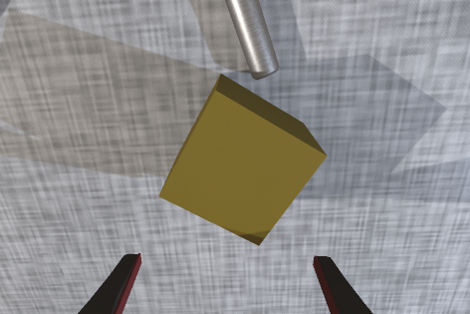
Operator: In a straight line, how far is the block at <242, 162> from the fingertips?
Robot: 3.5 centimetres, roughly.
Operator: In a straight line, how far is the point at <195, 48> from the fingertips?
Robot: 7.5 centimetres, roughly.
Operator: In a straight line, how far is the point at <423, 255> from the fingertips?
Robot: 10.4 centimetres, roughly.
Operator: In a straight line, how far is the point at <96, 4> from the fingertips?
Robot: 9.8 centimetres, roughly.
